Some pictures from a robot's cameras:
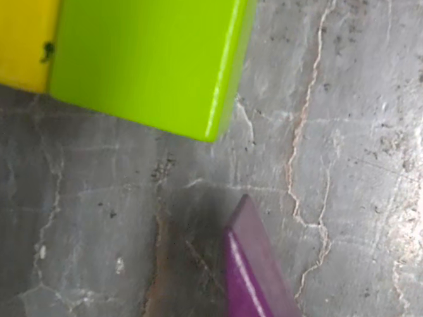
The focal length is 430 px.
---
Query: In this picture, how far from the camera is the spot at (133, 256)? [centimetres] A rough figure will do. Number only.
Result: 11
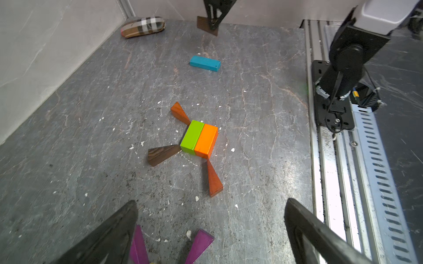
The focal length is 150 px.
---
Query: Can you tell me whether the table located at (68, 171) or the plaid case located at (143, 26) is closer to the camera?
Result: table
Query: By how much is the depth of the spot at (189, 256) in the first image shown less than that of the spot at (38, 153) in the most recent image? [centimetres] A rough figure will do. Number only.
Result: 23
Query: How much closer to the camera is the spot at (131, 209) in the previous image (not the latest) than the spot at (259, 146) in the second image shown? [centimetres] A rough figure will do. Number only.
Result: 20
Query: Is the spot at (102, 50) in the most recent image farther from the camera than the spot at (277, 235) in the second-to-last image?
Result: Yes.
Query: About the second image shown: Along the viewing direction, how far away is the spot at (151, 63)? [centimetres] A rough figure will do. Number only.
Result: 47
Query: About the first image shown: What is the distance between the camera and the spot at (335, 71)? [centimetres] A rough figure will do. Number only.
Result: 10
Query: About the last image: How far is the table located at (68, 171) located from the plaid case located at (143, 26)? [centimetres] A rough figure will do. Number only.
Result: 48
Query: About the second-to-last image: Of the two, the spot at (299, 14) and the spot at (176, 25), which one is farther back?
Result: spot at (299, 14)
